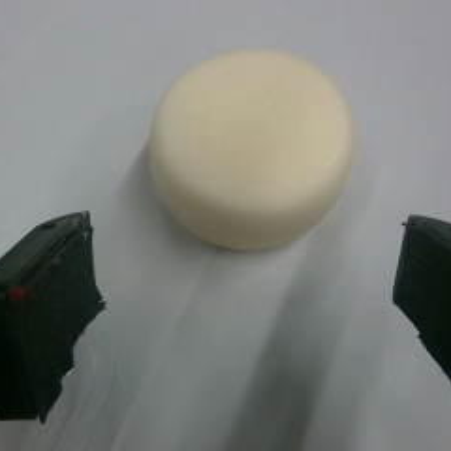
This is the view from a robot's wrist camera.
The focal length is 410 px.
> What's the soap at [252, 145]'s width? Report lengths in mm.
61 mm
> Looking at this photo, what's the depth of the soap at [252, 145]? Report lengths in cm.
12.1 cm
